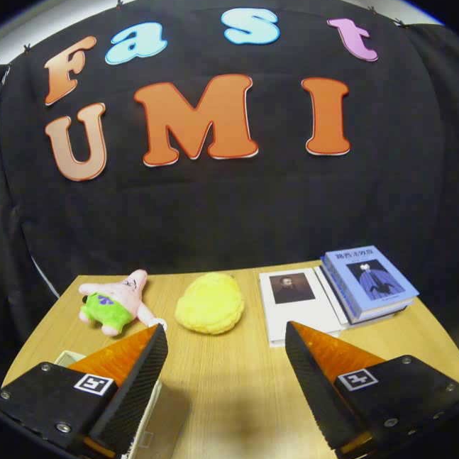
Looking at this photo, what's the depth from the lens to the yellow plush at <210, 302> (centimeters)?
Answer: Roughly 46.3 cm.
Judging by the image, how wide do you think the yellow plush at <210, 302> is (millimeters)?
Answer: Roughly 135 mm.
